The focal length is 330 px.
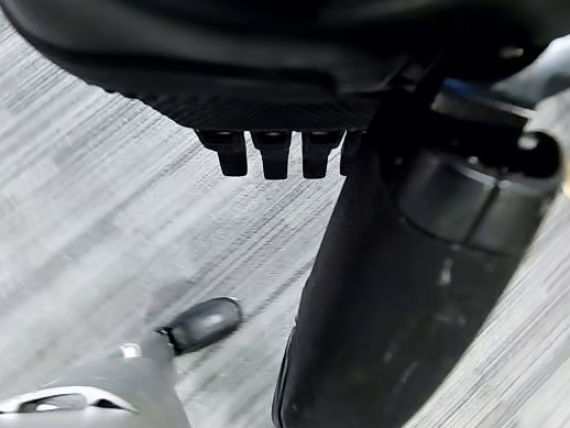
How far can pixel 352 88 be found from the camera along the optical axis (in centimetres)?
6.0

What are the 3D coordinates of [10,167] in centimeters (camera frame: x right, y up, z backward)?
(-48.4, 8.0, -61.9)

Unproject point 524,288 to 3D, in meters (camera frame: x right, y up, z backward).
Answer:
(0.477, -0.149, -0.639)

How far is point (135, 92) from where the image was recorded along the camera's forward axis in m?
0.070

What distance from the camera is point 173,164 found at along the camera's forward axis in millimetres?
633

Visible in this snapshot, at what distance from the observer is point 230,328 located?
1.916ft

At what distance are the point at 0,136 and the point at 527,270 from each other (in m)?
1.024

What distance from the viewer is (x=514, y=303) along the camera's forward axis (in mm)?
635

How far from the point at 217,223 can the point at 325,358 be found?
56.7cm

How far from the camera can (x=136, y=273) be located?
59.9 centimetres

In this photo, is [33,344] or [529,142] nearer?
[529,142]

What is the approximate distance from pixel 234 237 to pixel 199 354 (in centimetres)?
21.7

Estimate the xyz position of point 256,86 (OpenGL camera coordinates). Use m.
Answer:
(-0.005, 0.023, -0.064)

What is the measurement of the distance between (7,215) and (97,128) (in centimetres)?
21.5

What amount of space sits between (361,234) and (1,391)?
74.5 centimetres

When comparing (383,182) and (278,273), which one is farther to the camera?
(278,273)

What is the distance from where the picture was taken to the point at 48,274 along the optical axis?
1.939 feet

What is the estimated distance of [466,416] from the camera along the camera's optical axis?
1.982 ft

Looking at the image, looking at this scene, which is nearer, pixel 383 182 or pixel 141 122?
pixel 383 182

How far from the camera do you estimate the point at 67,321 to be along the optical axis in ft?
1.896

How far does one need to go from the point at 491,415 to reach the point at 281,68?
792 millimetres
